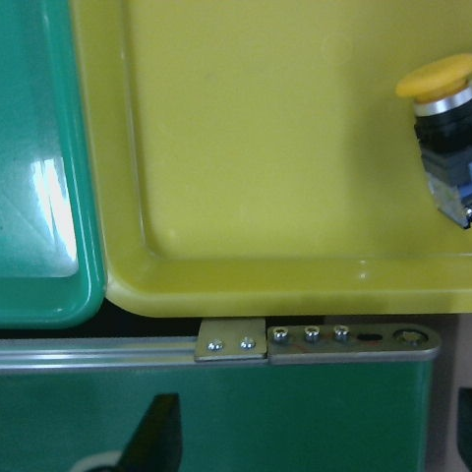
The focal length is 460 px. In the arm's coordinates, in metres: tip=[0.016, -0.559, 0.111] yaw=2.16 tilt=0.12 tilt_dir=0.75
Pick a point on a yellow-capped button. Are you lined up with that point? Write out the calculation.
Yellow-capped button: at (451, 139)
Spot straight below the gripper: (305, 333)
Error right in the image ≈ 0.072 m
Error up in the image ≈ 0.086 m
Image right, in the arm's axes = (cos(yaw), sin(yaw)) = (cos(2.16), sin(2.16)) = (-0.556, 0.831)
Image up, in the arm's axes = (-sin(yaw), cos(yaw)) = (-0.831, -0.556)
Move = error right * image right + error up * image up = 0.072 * (-0.556, 0.831) + 0.086 * (-0.831, -0.556) = (-0.111, 0.012) m
Target = tip + move = (0.016, -0.559) + (-0.111, 0.012) = (-0.095, -0.547) m
Distance to move = sqrt((-0.111)^2 + 0.012^2) = 0.112 m
Lined up (within 0.02 m)? 0.112 >= 0.02, so no
